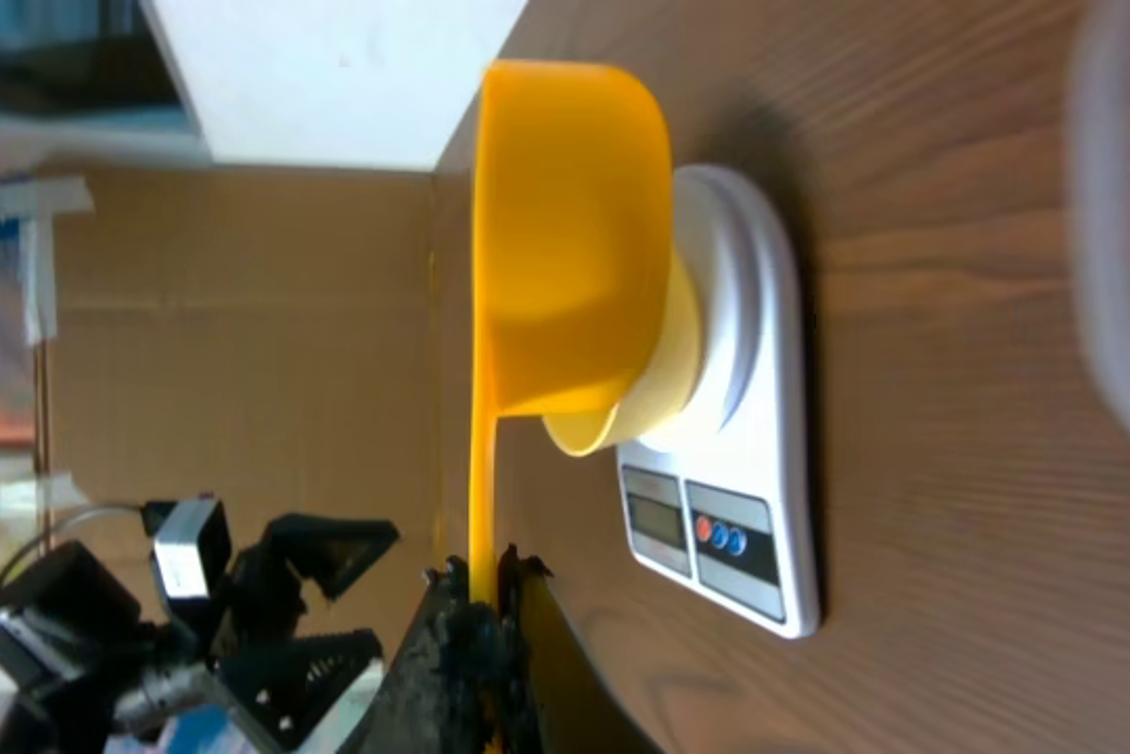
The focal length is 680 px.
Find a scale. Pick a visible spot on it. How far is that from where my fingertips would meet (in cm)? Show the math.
Where the fingertips would meet: at (464, 623), depth ≈ 9.5 cm
Scale: at (712, 470), depth ≈ 32.8 cm
Ahead = object depth - fingertip depth = 32.8 - 9.5 = 23.3 cm
Right of the fingertips ≈ 11.9 cm
Down from the fingertips ≈ 1.2 cm
Straight-line distance = sqrt(ahead^2 + right^2 + down^2) = sqrt(23.3^2 + 11.9^2 + 1.2^2) = 26.2 cm
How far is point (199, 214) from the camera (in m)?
1.051
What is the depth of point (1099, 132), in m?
0.122
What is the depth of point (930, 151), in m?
0.235
